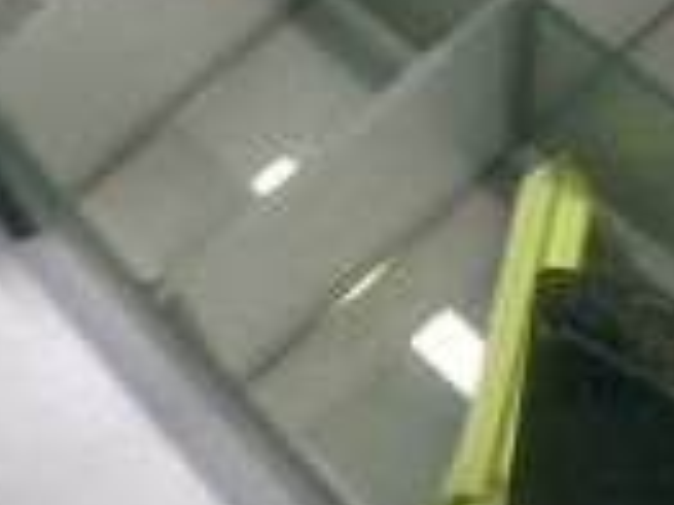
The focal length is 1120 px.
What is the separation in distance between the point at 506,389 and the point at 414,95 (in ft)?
0.15

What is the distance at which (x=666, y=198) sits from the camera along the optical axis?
166 millimetres

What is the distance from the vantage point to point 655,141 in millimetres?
157

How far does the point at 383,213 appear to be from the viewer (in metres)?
0.17

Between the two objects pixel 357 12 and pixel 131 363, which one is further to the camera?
pixel 357 12

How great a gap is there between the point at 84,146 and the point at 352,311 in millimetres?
54

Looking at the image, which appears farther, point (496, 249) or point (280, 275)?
point (496, 249)

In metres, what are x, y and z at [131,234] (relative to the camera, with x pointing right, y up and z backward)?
(-0.036, 0.003, -0.195)

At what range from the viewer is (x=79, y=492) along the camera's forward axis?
177 millimetres

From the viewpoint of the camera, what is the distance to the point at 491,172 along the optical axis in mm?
190

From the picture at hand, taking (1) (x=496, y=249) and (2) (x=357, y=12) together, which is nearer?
(1) (x=496, y=249)

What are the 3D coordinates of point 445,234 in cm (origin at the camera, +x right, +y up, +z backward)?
(1.6, 0.2, -18.7)

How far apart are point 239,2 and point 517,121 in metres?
0.05

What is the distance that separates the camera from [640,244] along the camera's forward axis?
0.593 feet

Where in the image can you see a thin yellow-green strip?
(506, 368)

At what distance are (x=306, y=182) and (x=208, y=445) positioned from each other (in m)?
0.05

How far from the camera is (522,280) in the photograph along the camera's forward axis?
0.575 feet

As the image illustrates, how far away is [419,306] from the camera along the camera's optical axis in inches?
7.19
